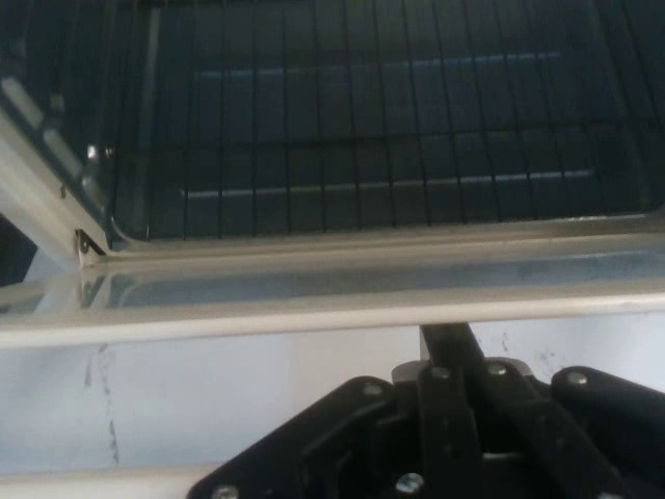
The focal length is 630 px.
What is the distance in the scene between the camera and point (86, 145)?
38.5cm

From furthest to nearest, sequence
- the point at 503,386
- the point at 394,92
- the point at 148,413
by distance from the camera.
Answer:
the point at 394,92, the point at 148,413, the point at 503,386

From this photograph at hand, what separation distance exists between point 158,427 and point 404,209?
219 mm

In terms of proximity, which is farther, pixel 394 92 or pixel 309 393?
pixel 394 92

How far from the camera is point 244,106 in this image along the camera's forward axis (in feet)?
1.586

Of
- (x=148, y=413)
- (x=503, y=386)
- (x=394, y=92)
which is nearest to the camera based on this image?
(x=503, y=386)

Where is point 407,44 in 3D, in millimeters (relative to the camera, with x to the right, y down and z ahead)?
(59, -163, 502)

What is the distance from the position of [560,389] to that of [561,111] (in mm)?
385

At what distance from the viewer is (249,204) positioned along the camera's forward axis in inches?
17.84

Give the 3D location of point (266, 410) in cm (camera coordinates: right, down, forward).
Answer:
(-4.2, 10.2, 39.7)

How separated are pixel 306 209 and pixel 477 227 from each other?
0.120 m

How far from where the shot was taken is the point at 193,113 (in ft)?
1.578

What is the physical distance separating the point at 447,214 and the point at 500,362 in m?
0.311

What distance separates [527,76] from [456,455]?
1.434ft

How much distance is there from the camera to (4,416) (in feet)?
1.315

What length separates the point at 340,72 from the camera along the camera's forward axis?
0.494m

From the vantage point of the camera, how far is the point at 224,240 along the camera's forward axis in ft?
1.403

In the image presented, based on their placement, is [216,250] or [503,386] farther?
[216,250]

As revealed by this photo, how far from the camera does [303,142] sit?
470mm

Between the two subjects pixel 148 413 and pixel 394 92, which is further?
pixel 394 92

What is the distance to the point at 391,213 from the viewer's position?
1.466ft

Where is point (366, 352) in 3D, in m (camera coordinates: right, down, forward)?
(0.022, 0.068, 0.410)

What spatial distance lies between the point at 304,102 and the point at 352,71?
0.047 metres
